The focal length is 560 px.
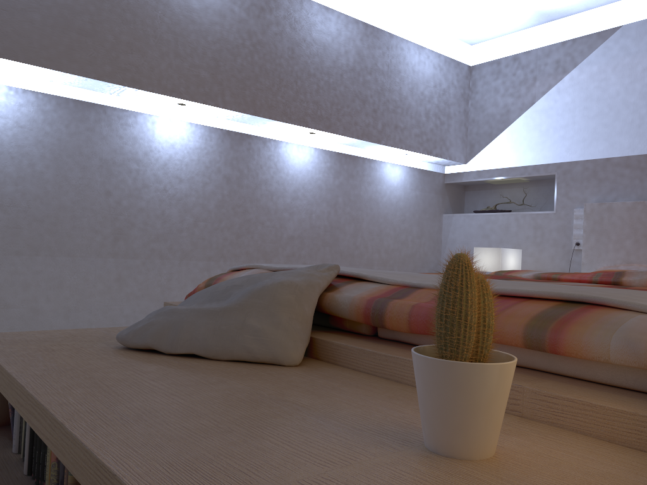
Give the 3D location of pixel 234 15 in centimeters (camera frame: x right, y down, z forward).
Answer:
(-52, -133, 328)

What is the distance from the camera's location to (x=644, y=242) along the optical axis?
3532mm

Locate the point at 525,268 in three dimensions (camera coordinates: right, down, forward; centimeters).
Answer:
(154, 20, 426)

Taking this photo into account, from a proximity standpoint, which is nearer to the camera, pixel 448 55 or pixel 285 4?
pixel 285 4

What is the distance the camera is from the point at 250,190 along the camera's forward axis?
363 cm

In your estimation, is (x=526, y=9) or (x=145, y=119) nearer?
(x=145, y=119)

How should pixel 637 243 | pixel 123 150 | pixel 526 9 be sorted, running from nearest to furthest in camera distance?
pixel 123 150 < pixel 637 243 < pixel 526 9

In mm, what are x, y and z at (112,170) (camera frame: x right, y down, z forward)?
(-1156, -396, 3064)

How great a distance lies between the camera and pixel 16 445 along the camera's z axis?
133 cm

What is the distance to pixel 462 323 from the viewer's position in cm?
74

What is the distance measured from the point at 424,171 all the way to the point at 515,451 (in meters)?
4.09

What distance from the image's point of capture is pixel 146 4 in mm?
2945

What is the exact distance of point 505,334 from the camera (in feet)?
3.54

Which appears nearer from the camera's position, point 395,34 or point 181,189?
point 181,189

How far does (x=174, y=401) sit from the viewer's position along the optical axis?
3.09 feet

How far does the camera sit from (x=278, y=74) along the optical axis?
11.5ft

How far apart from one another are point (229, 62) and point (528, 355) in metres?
2.70

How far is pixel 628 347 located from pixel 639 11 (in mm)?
3658

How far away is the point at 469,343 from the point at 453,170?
167 inches

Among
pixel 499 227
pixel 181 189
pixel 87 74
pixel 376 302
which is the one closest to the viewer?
pixel 376 302

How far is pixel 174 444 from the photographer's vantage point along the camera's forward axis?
29.2 inches

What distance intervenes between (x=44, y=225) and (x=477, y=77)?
3.51m

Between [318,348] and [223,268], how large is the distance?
2231 mm
